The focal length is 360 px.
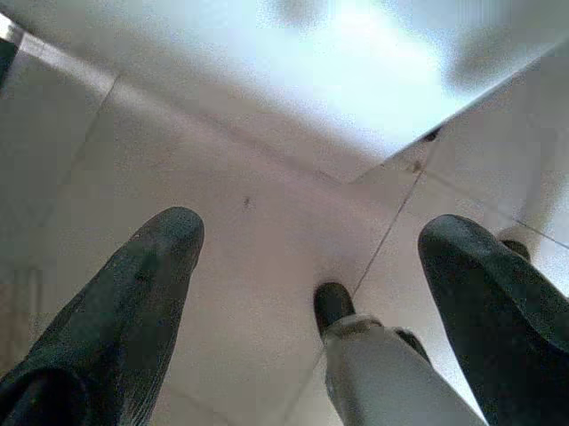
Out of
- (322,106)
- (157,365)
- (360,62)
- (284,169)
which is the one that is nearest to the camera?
(157,365)

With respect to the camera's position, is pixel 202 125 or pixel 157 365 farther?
pixel 202 125

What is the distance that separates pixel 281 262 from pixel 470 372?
56.6 centimetres

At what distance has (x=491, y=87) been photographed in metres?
0.143

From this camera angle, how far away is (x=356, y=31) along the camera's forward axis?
0.150 metres

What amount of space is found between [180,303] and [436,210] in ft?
2.012

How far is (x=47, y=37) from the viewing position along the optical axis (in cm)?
68.4

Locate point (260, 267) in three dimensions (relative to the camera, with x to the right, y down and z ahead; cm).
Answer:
(-5.1, 10.0, 64.3)

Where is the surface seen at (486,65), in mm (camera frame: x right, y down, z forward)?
(73, -54, 132)

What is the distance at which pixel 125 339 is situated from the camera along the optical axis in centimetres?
6.0

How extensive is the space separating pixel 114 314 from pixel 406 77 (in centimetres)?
15.5

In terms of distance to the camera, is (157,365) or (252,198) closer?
(157,365)

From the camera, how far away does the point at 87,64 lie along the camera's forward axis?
683 mm

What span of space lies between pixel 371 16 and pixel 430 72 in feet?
0.118

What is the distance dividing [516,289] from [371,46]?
12.3cm

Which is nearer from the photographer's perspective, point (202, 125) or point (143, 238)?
point (143, 238)

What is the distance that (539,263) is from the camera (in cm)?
62.8

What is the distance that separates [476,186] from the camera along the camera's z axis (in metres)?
0.631

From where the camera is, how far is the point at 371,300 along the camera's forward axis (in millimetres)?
633

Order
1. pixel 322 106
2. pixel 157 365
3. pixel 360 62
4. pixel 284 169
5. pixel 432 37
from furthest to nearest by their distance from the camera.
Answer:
pixel 284 169 > pixel 322 106 > pixel 360 62 > pixel 432 37 > pixel 157 365

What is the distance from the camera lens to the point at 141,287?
6.6 centimetres

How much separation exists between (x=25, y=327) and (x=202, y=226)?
2.541ft

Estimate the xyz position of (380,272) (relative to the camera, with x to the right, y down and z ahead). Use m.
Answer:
(0.162, 0.108, 0.633)
